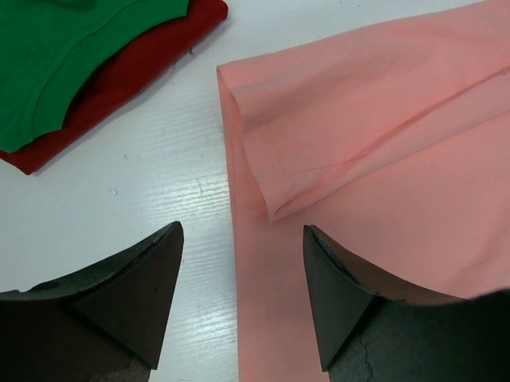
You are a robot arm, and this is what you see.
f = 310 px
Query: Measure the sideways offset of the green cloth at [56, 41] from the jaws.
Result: 132 mm to the left.
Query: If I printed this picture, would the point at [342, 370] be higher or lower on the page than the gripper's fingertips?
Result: Lower.
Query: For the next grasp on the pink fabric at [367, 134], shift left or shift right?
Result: Right.
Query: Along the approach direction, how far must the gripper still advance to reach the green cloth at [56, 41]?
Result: 132 mm.
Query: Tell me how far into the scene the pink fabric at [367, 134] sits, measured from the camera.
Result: 260 mm.
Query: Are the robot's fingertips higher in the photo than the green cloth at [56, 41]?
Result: No.
